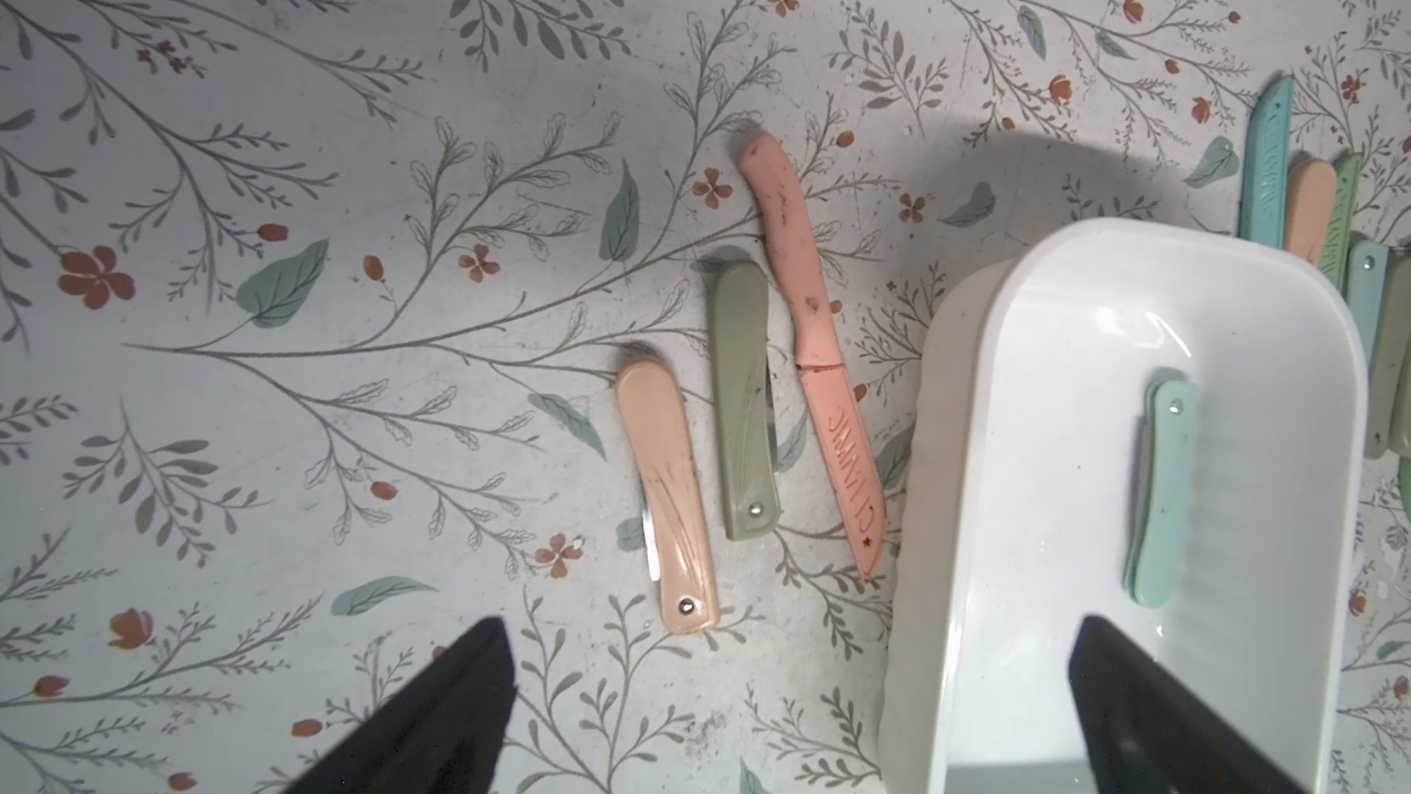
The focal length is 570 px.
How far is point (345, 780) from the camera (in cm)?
6.3
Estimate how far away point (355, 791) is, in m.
0.06
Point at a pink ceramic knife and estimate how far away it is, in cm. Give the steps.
Location: (764, 163)
Edge pixels: (759, 137), (880, 561)
Span in the image = √((880 - 759)² + (561 - 137)²) = 441 px
True span ≈ 16.7 cm
Depth = focal length × true span / span in the image = 570 × 16.7 / 441 = 21.6 cm
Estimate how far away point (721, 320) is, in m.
0.22
